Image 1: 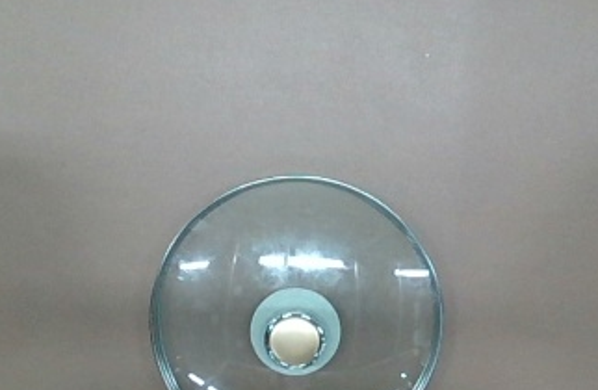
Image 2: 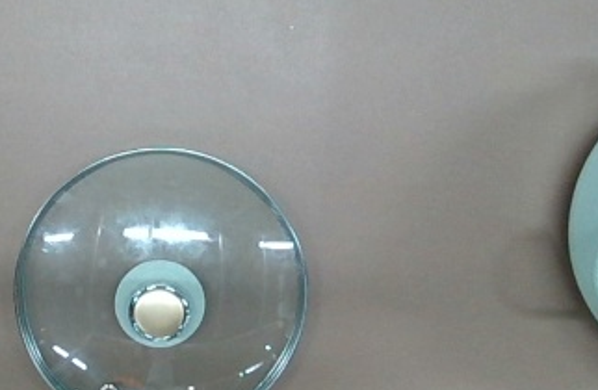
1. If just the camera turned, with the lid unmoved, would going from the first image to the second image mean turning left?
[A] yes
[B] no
B
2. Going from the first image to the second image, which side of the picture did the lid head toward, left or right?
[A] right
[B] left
B
